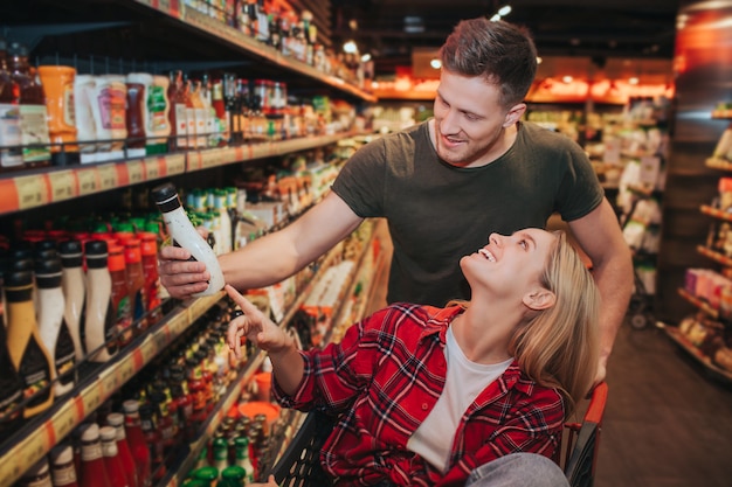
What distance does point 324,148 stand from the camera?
658 centimetres

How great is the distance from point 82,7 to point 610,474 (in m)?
3.40

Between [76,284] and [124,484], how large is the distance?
0.59 metres

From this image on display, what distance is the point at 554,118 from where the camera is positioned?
44.3 ft

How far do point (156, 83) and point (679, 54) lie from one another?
5686mm

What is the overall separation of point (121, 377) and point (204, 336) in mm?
1051

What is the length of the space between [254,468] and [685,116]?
209 inches

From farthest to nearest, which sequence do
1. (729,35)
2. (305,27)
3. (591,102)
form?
(591,102), (729,35), (305,27)

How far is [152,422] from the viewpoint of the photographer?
6.74 ft

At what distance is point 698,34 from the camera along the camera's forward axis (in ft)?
19.2

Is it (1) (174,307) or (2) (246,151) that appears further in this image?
(2) (246,151)

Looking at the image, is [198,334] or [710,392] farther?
[710,392]

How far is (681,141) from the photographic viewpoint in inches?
242

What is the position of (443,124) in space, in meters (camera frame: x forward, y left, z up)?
(1.81, -0.22, 0.33)

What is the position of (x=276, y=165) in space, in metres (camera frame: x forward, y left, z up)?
(4.86, 0.67, 0.58)

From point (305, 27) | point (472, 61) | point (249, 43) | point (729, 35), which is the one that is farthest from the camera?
point (729, 35)

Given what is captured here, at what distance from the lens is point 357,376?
1.68 meters

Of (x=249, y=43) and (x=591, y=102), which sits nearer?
(x=249, y=43)

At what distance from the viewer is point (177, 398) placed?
7.27 feet

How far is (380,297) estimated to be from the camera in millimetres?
7262

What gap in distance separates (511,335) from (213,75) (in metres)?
2.19

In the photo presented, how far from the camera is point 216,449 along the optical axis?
2422 millimetres

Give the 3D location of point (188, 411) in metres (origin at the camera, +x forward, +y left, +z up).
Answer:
(2.26, 0.61, -0.58)
